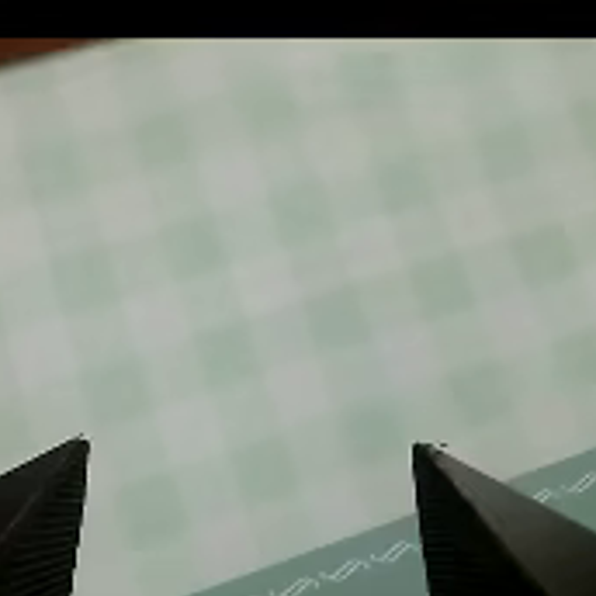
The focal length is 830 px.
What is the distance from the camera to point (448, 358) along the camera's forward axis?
57.1cm

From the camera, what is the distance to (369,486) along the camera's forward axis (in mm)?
543

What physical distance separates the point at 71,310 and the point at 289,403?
0.516 ft

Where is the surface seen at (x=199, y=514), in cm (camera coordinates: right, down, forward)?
(-6.3, 13.9, 52.5)

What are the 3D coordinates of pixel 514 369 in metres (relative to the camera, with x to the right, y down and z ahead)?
(0.148, 0.049, 0.575)

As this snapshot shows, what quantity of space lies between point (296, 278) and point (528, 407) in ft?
0.591

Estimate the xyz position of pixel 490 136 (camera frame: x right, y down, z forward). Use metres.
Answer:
(0.137, -0.115, 0.609)

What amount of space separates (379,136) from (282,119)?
70 millimetres

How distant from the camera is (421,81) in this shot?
0.613 m

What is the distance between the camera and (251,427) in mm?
543

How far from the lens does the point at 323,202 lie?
58.3 centimetres

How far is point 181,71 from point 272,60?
0.065 meters

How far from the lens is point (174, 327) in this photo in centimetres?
55.2

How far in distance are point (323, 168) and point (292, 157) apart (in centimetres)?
2.3

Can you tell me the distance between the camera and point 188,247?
0.565 meters

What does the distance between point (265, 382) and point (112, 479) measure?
0.117 meters

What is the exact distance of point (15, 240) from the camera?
0.551 metres

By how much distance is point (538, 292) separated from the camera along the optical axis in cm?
59.0
